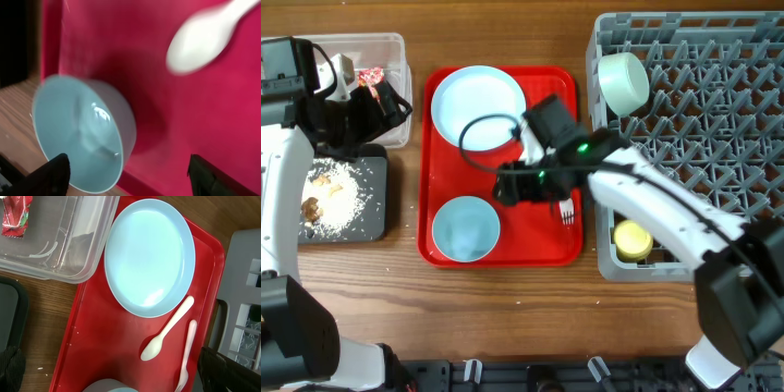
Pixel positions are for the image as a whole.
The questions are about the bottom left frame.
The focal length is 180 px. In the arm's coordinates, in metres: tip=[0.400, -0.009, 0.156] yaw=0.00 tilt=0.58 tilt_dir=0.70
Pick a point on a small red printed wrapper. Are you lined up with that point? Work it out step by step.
Small red printed wrapper: at (16, 215)
Going straight down, the gripper lands at: (54, 305)
Offset right in the picture ≈ -0.043 m
Offset up in the picture ≈ 0.106 m
Picture right, in the arm's axes = (cos(yaw), sin(yaw)) = (cos(0.00), sin(0.00)) = (1.000, 0.000)
Picture up, in the arm's axes = (-sin(yaw), cos(yaw)) = (0.000, 1.000)
Move = offset right × picture right + offset up × picture up = -0.043 × (1.000, 0.000) + 0.106 × (0.000, 1.000) = (-0.043, 0.106) m
New position = tip + move = (0.400, -0.009) + (-0.043, 0.106) = (0.357, 0.097) m
Length of the move = √((-0.043)² + 0.106²) = 0.114 m
Lined up (within 0.02 m)? 0.114 ≥ 0.02, so no
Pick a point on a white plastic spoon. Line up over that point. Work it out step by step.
White plastic spoon: at (167, 330)
Going straight down, the gripper lands at: (54, 305)
Offset right in the picture ≈ 0.201 m
Offset up in the picture ≈ -0.058 m
Picture right, in the arm's axes = (cos(yaw), sin(yaw)) = (cos(0.00), sin(0.00)) = (1.000, 0.000)
Picture up, in the arm's axes = (-sin(yaw), cos(yaw)) = (0.000, 1.000)
Move = offset right × picture right + offset up × picture up = 0.201 × (1.000, 0.000) + (-0.058) × (0.000, 1.000) = (0.201, -0.058) m
New position = tip + move = (0.400, -0.009) + (0.201, -0.058) = (0.601, -0.067) m
Length of the move = √(0.201² + (-0.058)²) = 0.209 m
Lined up already (within 0.02 m)? 0.209 ≥ 0.02, so no
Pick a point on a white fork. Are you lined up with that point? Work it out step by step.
White fork: at (186, 353)
Going straight down, the gripper lands at: (54, 305)
Offset right in the picture ≈ 0.261 m
Offset up in the picture ≈ -0.115 m
Picture right, in the arm's axes = (cos(yaw), sin(yaw)) = (cos(0.00), sin(0.00)) = (1.000, 0.000)
Picture up, in the arm's axes = (-sin(yaw), cos(yaw)) = (0.000, 1.000)
Move = offset right × picture right + offset up × picture up = 0.261 × (1.000, 0.000) + (-0.115) × (0.000, 1.000) = (0.261, -0.115) m
New position = tip + move = (0.400, -0.009) + (0.261, -0.115) = (0.661, -0.124) m
Length of the move = √(0.261² + (-0.115)²) = 0.285 m
Lined up (within 0.02 m)? 0.285 ≥ 0.02, so no
